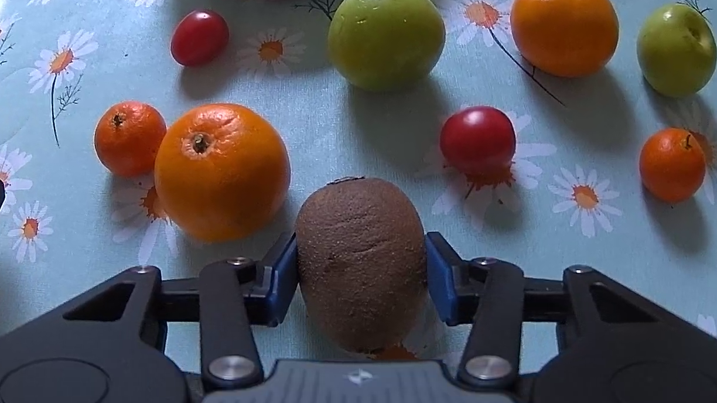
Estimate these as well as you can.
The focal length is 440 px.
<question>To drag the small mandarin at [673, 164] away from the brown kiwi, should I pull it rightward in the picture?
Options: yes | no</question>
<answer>yes</answer>
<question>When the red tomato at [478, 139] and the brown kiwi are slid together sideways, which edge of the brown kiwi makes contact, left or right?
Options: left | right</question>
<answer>right</answer>
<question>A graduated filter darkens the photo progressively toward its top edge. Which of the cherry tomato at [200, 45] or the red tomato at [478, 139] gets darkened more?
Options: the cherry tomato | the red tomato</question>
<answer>the cherry tomato</answer>
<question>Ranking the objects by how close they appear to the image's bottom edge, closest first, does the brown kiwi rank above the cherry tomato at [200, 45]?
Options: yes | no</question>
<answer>yes</answer>
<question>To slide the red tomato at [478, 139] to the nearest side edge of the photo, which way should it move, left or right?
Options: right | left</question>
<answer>right</answer>
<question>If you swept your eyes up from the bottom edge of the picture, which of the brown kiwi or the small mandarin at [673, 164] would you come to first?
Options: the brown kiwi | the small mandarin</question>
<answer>the brown kiwi</answer>
